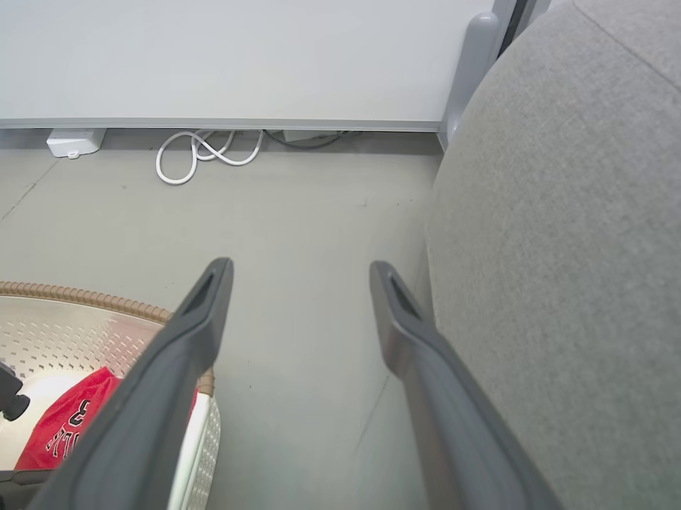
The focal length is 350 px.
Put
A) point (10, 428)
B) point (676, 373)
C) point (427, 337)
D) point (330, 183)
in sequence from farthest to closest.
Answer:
1. point (330, 183)
2. point (10, 428)
3. point (676, 373)
4. point (427, 337)

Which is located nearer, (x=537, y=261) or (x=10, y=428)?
(x=537, y=261)

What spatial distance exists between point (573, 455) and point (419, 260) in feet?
1.268

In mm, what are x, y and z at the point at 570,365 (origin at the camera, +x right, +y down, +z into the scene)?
(88, 43, 140)

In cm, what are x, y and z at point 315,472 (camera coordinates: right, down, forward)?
(-2.5, 21.3, 33.5)

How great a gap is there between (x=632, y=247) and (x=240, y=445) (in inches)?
14.04

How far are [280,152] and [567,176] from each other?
558 mm

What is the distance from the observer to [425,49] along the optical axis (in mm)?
506

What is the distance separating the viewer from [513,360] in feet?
0.578

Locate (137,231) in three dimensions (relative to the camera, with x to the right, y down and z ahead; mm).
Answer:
(-318, -38, 511)

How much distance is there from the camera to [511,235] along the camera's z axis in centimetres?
19.7

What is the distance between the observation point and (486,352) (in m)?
0.206

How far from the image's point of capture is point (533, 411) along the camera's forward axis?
157 mm

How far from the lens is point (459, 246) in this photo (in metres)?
0.268

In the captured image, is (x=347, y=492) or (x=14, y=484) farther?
(x=347, y=492)

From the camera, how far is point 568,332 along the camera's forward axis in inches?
5.70

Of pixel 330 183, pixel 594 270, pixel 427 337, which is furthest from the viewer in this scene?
pixel 330 183

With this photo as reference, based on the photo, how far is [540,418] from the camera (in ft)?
0.495

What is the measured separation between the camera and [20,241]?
483 mm

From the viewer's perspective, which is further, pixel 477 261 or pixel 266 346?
pixel 266 346

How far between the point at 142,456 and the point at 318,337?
377 mm

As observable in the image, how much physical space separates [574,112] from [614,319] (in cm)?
10.5

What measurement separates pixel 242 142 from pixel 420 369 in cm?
67.6
